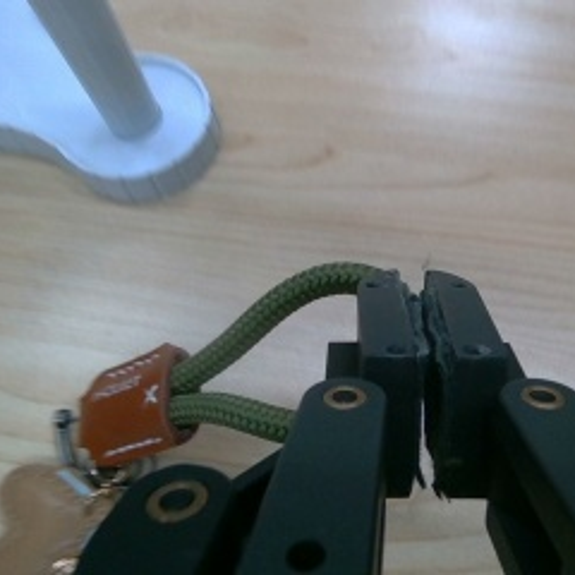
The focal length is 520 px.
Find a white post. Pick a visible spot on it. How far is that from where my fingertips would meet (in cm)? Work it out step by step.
Where the fingertips would meet: pixel (411, 327), depth ≈ 11.2 cm
White post: pixel (80, 22), depth ≈ 14.8 cm
Forward = object depth - fingertip depth = 14.8 - 11.2 = 3.6 cm
Right of the fingertips ≈ -9.2 cm
Down from the fingertips ≈ -8.5 cm
Distance = √(forward² + right² + down²) = √(3.6² + (-9.2)² + (-8.5)²) = 13.0 cm
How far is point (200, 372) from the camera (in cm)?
13.3
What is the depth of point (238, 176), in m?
0.204
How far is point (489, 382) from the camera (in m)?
0.079
